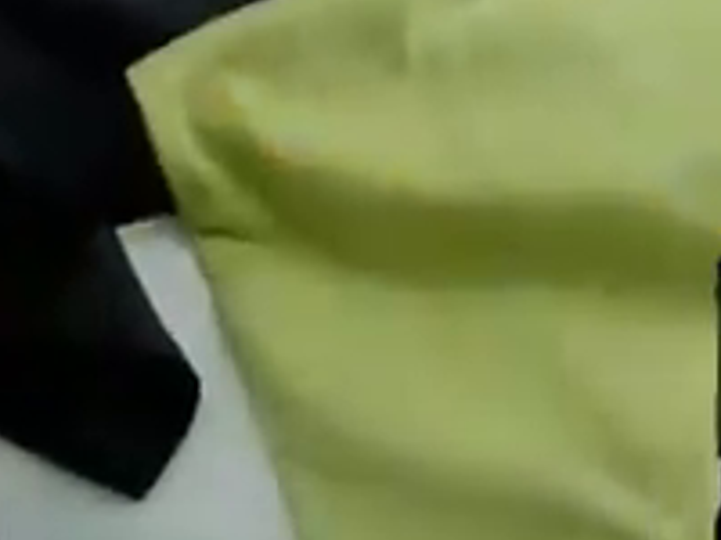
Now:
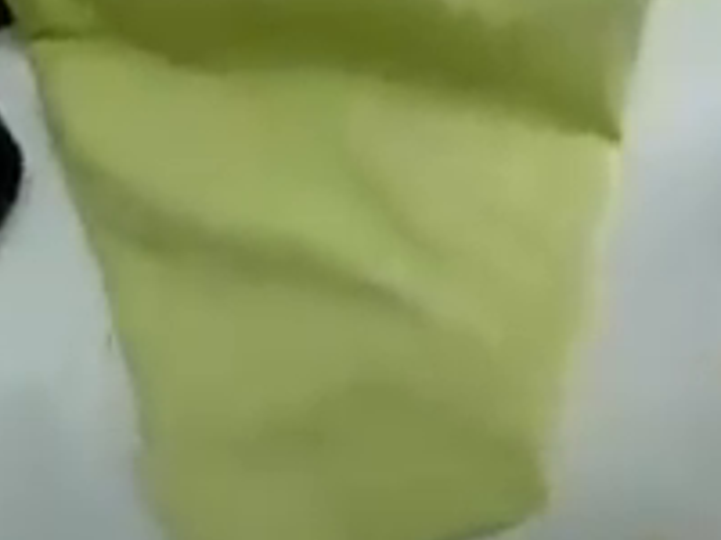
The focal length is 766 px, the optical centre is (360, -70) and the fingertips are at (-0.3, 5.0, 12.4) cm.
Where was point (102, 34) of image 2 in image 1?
[284, 236]
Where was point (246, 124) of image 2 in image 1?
[457, 348]
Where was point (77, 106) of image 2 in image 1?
[269, 332]
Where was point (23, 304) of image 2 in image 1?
out of view
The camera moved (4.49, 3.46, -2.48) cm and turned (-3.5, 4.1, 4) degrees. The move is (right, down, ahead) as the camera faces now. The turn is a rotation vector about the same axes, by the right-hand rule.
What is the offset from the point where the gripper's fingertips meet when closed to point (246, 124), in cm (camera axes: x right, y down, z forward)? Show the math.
In image 1: (457, 348)
Lens distortion: too large to triangulate
Estimated depth ≈ 18.7 cm
Right of the camera ≈ -2.8 cm
Down from the camera ≈ 4.9 cm
From the fingertips = (right, down, depth) - fingertips = (-2.8, 4.9, 18.7) - (-0.3, 5.0, 12.4) = (-2.5, -0.1, 6.3) cm
Would the fingertips close on that exact spot? no
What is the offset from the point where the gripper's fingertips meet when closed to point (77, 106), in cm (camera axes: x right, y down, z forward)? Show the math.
In image 1: (269, 332)
Lens distortion: too large to triangulate
Estimated depth ≈ 18.2 cm
Right of the camera ≈ -7.2 cm
Down from the camera ≈ 4.5 cm
From the fingertips = (right, down, depth) - fingertips = (-7.2, 4.5, 18.2) - (-0.3, 5.0, 12.4) = (-6.9, -0.5, 5.8) cm
Would the fingertips close on that exact spot? no
